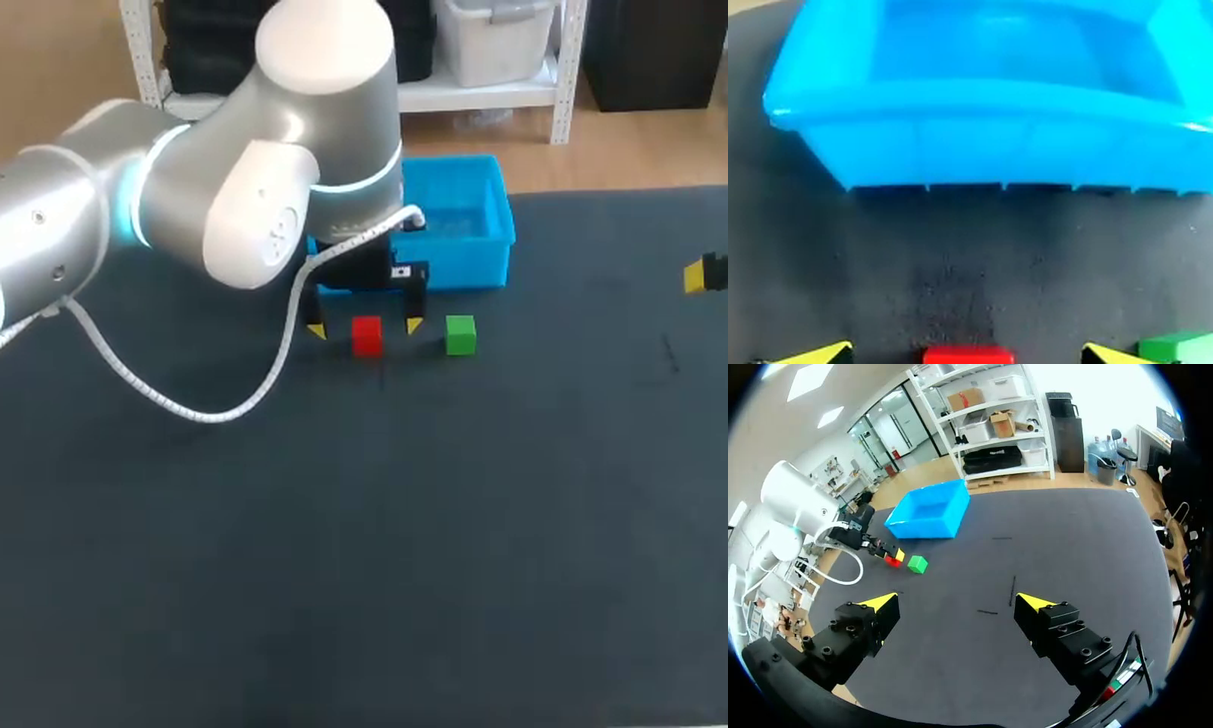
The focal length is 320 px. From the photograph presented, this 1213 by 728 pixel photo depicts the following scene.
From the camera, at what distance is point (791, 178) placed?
14.1 centimetres

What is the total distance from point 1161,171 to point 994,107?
0.306ft

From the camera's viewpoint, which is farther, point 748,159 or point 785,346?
point 748,159

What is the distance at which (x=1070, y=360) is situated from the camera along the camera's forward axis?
0.11m

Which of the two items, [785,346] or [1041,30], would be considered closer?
[785,346]

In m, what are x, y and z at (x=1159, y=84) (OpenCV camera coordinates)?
(0.129, -0.073, 0.182)

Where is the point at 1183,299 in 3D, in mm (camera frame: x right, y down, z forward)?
(112, 55, 127)

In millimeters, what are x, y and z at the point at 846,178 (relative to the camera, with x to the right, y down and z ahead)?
(-52, -3, 126)

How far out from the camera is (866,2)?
5.73 inches

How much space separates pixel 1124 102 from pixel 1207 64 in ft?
0.47

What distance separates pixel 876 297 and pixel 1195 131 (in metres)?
0.14

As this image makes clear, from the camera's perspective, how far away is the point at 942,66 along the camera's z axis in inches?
6.60

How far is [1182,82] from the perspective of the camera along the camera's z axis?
0.586ft

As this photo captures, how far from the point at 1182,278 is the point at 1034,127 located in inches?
4.63

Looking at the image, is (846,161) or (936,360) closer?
(936,360)

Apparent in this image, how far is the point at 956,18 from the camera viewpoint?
0.602 feet

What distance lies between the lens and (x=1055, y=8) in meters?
0.20

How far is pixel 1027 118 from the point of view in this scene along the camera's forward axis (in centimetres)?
8.4

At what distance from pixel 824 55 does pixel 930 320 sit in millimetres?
112

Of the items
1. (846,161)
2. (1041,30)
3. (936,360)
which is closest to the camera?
(936,360)

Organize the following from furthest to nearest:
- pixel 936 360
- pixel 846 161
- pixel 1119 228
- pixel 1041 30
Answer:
1. pixel 1041 30
2. pixel 1119 228
3. pixel 846 161
4. pixel 936 360

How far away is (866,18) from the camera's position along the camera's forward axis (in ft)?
0.49

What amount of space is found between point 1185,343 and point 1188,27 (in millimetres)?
202
